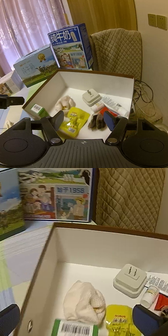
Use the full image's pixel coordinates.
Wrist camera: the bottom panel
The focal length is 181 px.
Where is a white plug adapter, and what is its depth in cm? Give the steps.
Pixel: (130, 281)
Endpoints: (122, 293), (137, 267)
Size in the image = sqrt((137 - 122)^2 + (293 - 267)^2) = 30 px
Real size ≈ 6.4 cm
Depth = focal length * real size / size in the image = 181 * 6.4 / 30 = 38.6 cm
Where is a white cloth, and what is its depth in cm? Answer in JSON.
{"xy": [84, 302], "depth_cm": 30.2}
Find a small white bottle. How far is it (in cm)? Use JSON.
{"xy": [149, 296], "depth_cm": 34.8}
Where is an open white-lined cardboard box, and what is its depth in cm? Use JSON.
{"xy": [130, 249], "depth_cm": 37.7}
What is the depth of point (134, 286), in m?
0.357
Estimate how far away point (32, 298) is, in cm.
26.6
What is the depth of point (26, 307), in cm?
23.7
